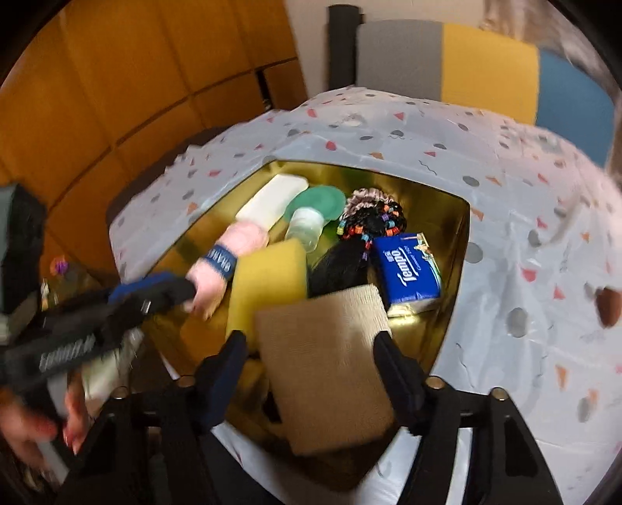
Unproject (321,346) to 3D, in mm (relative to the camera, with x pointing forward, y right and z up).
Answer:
(153, 8, -50)

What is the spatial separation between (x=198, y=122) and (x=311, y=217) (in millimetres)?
957

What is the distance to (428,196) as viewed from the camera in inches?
9.26

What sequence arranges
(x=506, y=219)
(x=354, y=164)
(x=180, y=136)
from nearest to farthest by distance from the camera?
(x=506, y=219), (x=354, y=164), (x=180, y=136)

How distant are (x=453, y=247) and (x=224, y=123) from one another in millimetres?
1124

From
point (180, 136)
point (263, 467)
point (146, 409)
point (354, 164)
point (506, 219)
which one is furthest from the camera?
point (180, 136)

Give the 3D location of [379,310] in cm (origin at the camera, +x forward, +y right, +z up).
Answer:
(17.3, 5.3, -2.9)

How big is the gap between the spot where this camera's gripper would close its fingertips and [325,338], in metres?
0.031

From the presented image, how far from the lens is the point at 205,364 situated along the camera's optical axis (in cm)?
8.3

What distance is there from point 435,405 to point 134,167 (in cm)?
102.8

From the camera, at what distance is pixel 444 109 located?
20.92 inches

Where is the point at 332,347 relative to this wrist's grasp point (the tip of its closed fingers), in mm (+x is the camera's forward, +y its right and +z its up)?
(24, 14, -14)

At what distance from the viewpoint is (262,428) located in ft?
0.538

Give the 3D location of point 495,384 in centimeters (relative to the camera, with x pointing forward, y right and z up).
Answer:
(14.6, 16.5, -10.1)

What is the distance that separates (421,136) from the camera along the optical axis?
43.9 centimetres

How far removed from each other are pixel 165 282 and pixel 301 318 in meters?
0.095

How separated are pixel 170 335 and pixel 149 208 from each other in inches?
14.95

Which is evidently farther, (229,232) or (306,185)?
(306,185)

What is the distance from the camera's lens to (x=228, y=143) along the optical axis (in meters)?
0.537

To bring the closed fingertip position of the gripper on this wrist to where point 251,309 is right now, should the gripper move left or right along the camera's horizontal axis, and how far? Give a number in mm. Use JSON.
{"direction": "left", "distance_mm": 51}

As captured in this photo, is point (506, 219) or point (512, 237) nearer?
point (512, 237)

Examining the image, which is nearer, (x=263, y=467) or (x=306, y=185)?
(x=263, y=467)

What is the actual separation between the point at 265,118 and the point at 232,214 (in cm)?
48.8

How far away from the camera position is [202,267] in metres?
0.230

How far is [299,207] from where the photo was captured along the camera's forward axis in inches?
10.30

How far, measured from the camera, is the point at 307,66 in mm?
1086

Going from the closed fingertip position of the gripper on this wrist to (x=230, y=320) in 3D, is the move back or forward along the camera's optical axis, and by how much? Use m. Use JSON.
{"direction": "forward", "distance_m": 0.072}
